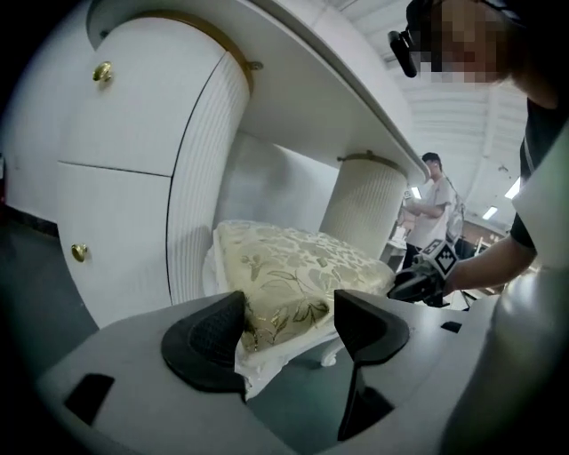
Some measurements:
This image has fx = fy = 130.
Q1. Give me the depth of the surface at (236, 293).
A1. About 8.1 cm

Q2. Judging from the image, how far is the surface at (287, 336) from the surface at (362, 299)?
A2. About 5.4 cm

Q3. How far away does the surface at (284, 322) sit from the point where this was shot?
A3. About 7.7 cm

Q4. How far is the surface at (205, 300) away from the surface at (284, 322)?
A4. About 5.0 cm

